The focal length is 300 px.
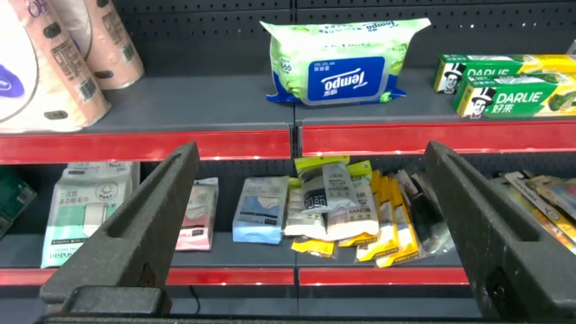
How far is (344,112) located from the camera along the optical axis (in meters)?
0.39

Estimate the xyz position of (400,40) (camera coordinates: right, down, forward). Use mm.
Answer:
(136, -144, 351)

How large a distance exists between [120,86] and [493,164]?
945 mm

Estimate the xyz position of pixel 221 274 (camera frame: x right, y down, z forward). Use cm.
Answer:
(-15.1, 26.6, 70.3)

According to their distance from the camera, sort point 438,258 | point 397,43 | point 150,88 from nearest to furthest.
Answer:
point 397,43 → point 150,88 → point 438,258

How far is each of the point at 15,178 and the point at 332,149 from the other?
2.900 ft

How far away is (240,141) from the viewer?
38.9 centimetres

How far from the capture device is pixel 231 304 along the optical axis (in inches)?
37.30

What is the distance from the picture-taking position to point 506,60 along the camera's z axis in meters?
0.40

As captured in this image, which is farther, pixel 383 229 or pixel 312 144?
pixel 383 229

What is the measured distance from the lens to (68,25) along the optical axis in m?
0.39

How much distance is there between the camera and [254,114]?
404 mm

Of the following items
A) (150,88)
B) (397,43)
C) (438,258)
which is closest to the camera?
(397,43)

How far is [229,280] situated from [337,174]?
1.211 ft

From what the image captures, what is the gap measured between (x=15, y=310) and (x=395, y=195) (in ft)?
4.05

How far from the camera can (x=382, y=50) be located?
355 mm

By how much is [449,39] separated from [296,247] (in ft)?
1.81

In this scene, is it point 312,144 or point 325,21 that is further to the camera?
point 325,21

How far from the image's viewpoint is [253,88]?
46.0 centimetres

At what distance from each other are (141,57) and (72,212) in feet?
1.42

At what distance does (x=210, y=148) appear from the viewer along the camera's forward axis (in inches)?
15.48

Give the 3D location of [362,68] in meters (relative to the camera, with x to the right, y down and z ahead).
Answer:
(0.094, -0.114, 0.365)

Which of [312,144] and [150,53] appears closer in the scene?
[312,144]
